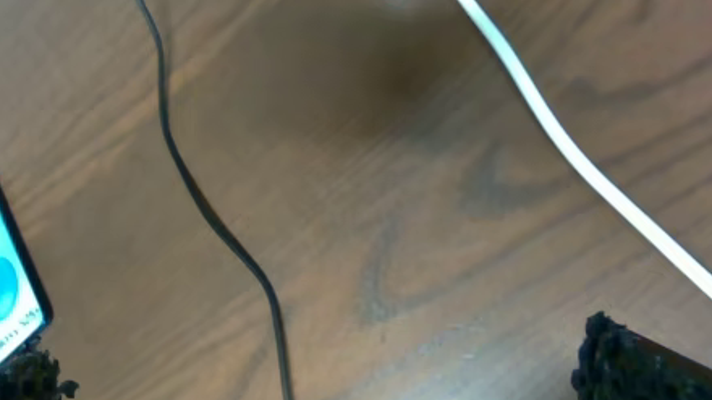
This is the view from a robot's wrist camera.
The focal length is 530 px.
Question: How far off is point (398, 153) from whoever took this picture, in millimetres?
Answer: That's 330 millimetres.

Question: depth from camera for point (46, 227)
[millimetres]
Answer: Its depth is about 403 millimetres.

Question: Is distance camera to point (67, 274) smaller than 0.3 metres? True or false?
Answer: false

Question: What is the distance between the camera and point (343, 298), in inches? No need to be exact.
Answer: Depth: 13 inches.

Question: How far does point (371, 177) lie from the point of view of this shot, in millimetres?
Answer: Looks like 333 millimetres.

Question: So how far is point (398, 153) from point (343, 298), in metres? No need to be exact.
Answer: approx 0.10 metres

